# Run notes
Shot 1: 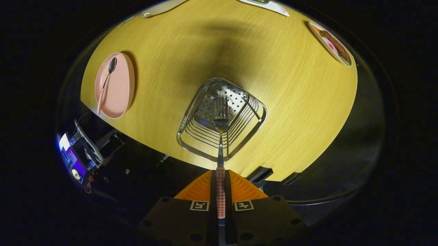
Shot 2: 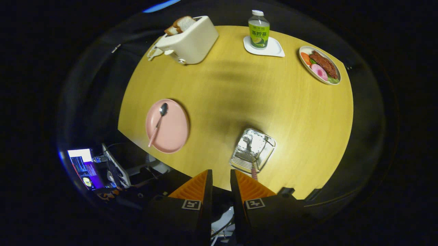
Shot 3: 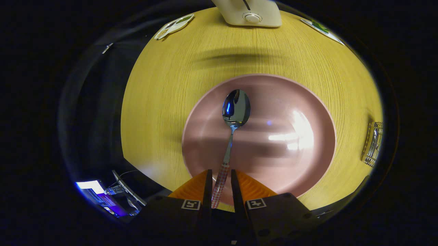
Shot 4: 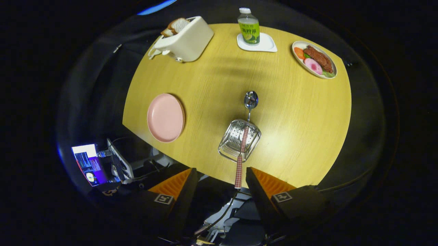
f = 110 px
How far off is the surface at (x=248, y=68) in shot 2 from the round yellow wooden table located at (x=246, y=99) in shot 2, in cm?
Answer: Approx. 12.6 centimetres.
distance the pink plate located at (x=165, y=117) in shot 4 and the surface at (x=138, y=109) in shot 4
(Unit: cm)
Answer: Approx. 24.0 centimetres.
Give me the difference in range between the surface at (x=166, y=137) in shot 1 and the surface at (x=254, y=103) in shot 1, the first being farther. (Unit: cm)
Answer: Approx. 6.5 centimetres.
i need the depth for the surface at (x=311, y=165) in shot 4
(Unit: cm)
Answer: Approx. 26.6 centimetres.
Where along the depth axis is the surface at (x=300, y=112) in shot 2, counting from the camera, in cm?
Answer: Approx. 26.7 centimetres.
